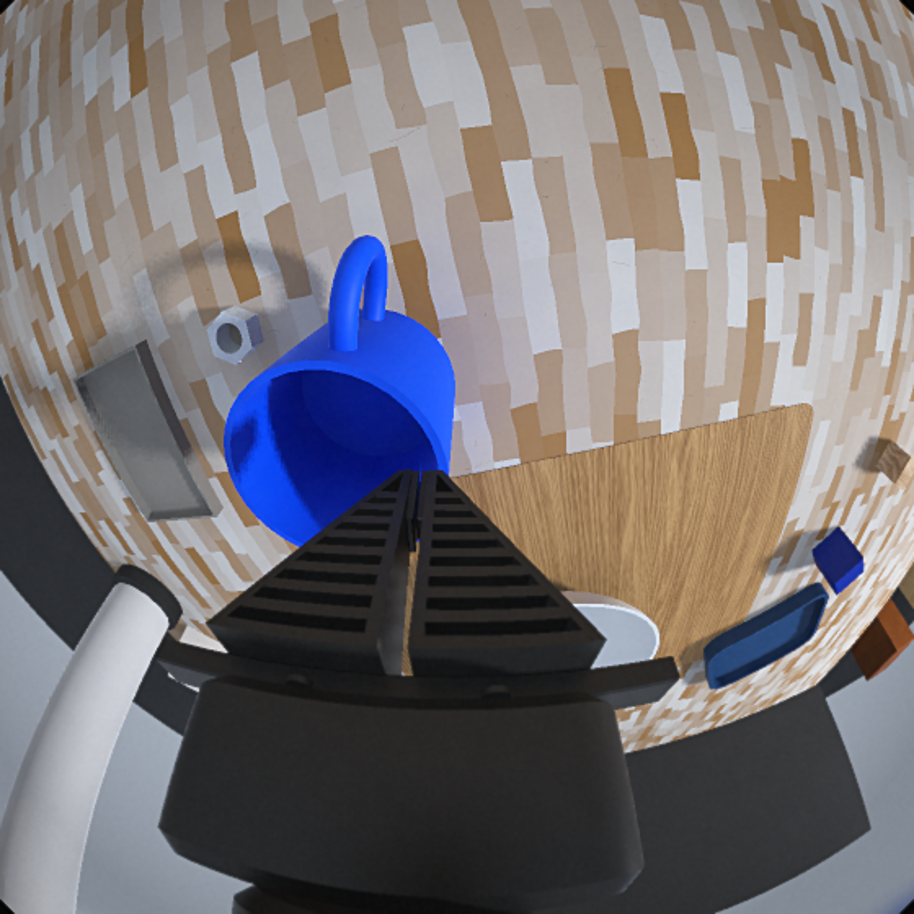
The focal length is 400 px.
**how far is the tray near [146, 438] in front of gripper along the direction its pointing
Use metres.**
about 0.094 m

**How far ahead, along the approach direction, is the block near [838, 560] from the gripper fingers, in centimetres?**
about 4.9 cm

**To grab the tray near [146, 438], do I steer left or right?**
left

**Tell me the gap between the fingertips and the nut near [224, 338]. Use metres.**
about 0.147 m

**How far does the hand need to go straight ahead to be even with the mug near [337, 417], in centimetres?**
about 8.9 cm

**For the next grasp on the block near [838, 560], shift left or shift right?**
right

